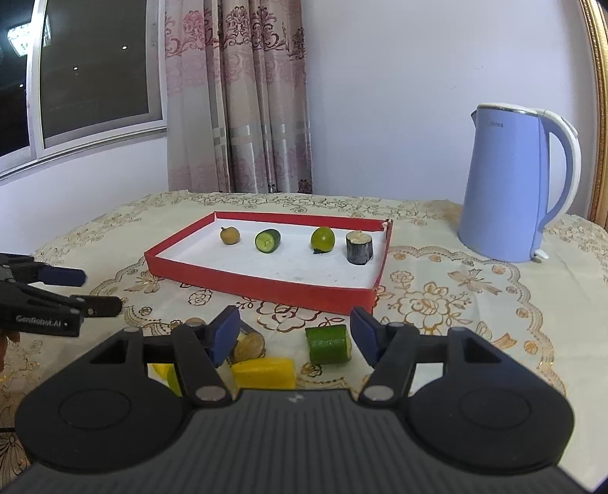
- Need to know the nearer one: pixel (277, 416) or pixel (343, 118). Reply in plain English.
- Of pixel (277, 416) and pixel (343, 118), nearest the camera position is pixel (277, 416).
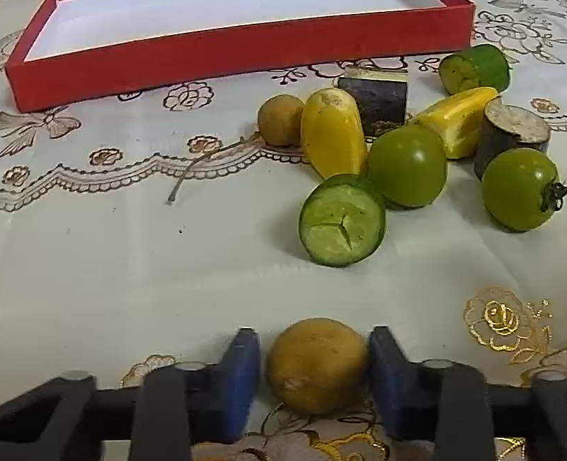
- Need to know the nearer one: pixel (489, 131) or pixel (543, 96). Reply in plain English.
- Of pixel (489, 131) and pixel (543, 96), nearest the camera position is pixel (489, 131).
